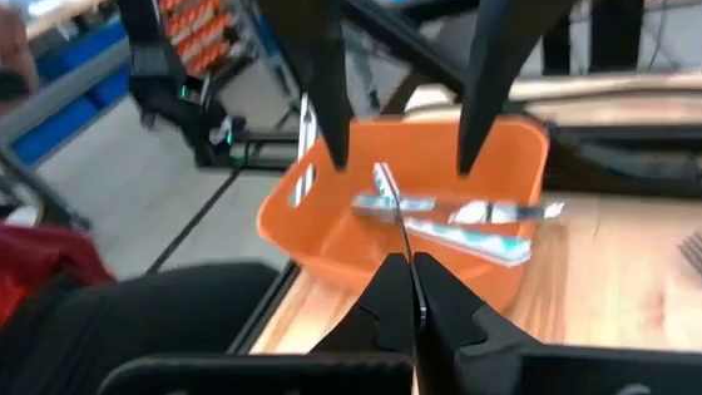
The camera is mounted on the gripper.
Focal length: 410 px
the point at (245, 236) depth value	172cm.
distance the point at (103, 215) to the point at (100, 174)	58cm.
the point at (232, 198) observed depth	198cm.
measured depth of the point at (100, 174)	278cm.
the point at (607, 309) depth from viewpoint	24cm.
